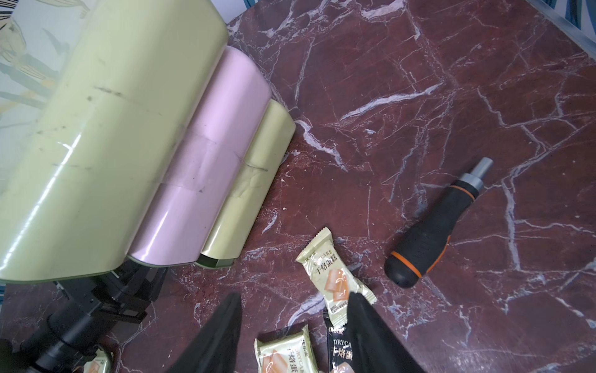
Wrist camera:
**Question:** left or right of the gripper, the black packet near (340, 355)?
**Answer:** right

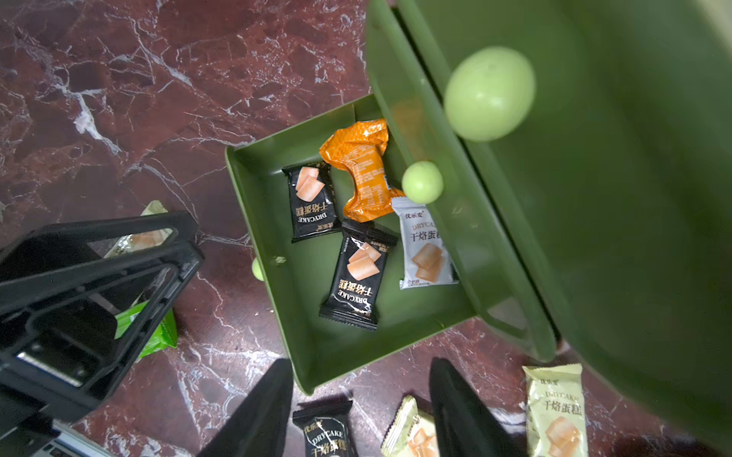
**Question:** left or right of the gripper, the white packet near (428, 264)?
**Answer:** right

